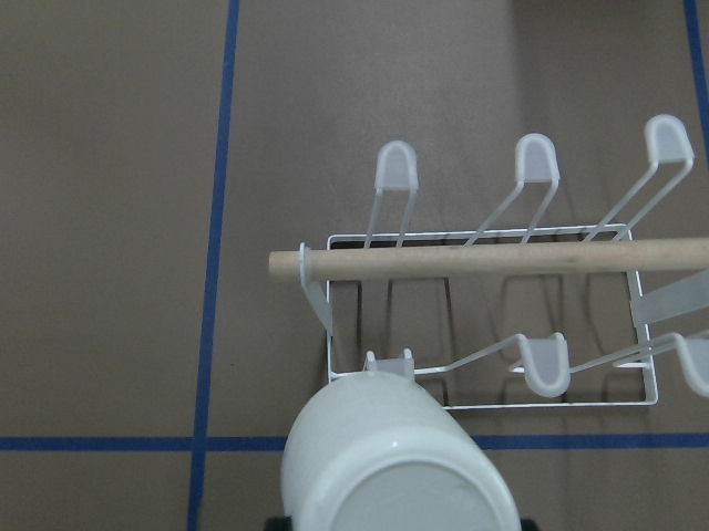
hey which is further back, the spot at pixel (343, 423) or the spot at pixel (68, 41)
(1) the spot at pixel (68, 41)
(2) the spot at pixel (343, 423)
1
The spot at pixel (410, 228) closer than the spot at pixel (79, 21)?
(1) Yes
(2) No
1
Is the spot at pixel (194, 270) less than 30cm away from where the picture was taken?
(1) No
(2) Yes
1
